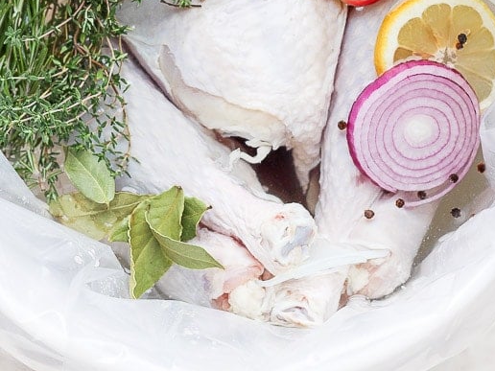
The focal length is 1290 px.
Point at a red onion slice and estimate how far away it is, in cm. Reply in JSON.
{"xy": [415, 129], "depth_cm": 68.0}
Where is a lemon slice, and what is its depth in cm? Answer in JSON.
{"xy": [447, 38], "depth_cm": 68.8}
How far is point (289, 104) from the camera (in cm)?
68.5
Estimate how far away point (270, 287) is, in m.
0.67
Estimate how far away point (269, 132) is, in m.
0.69
